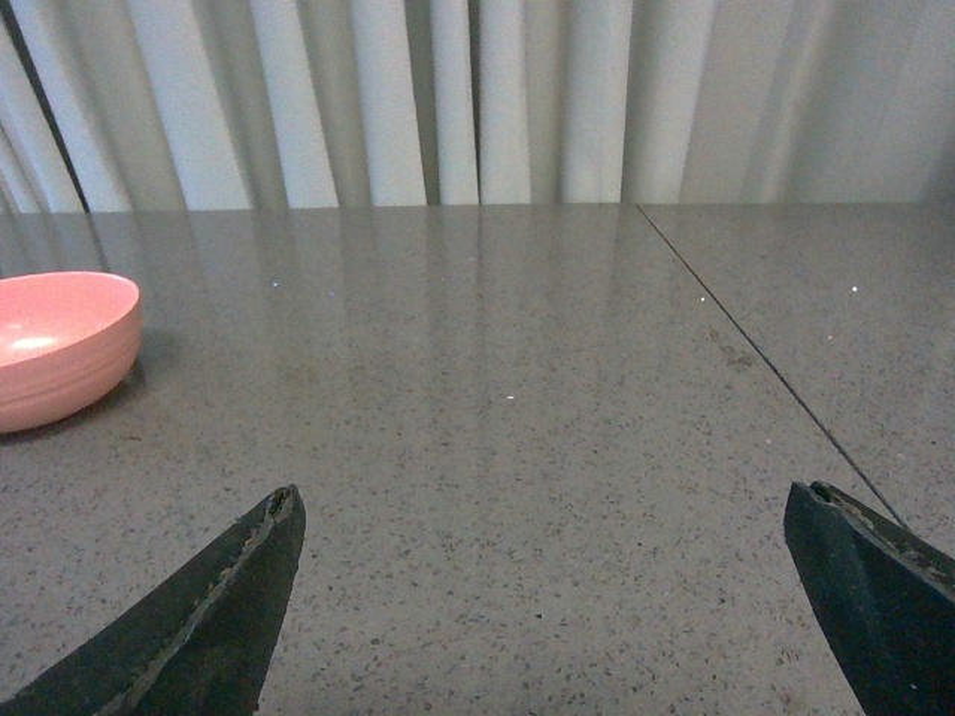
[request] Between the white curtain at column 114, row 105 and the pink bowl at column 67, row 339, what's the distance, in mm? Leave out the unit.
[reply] 446
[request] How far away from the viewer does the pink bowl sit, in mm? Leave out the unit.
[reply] 389
